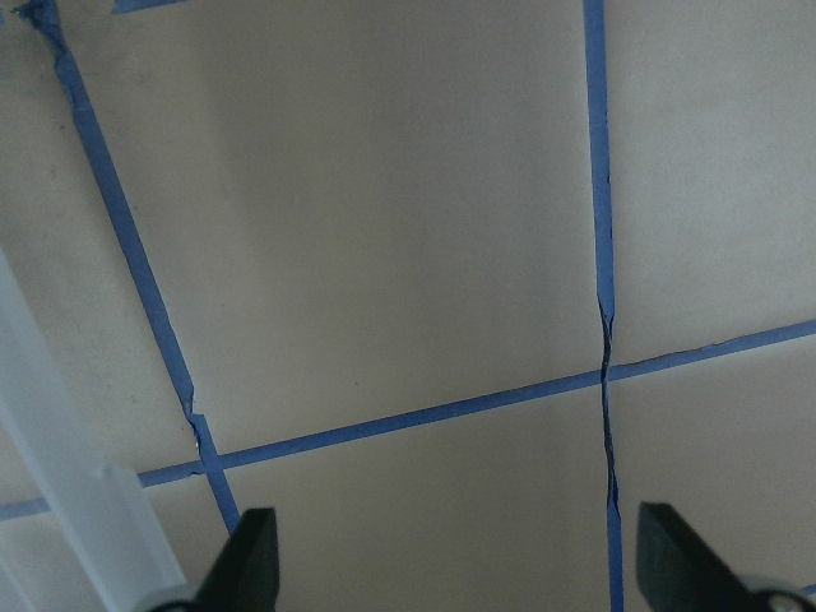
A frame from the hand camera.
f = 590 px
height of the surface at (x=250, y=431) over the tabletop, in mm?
0 millimetres.
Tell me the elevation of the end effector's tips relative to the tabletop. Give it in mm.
173 millimetres.
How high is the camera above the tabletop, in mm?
296 millimetres.
